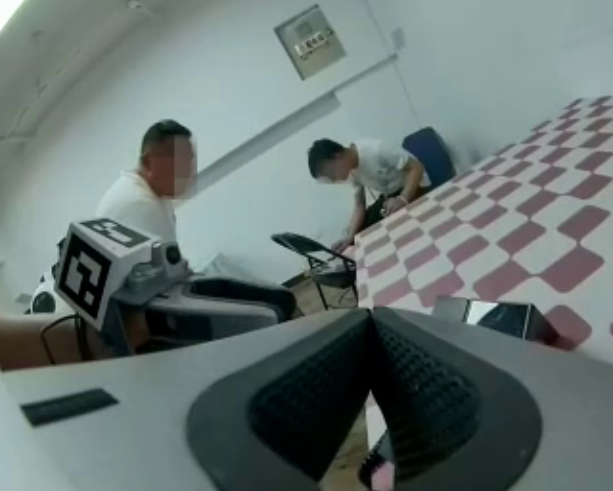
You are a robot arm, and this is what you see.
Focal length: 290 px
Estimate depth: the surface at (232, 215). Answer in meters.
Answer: 2.919 meters.
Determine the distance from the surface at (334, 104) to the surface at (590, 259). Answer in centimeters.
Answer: 245.3 centimeters.
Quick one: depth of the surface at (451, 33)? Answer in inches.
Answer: 47.2 inches.
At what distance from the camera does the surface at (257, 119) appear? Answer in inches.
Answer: 98.0 inches.
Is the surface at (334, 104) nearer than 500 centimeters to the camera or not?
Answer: Yes.
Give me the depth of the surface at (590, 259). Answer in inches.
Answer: 11.4 inches.
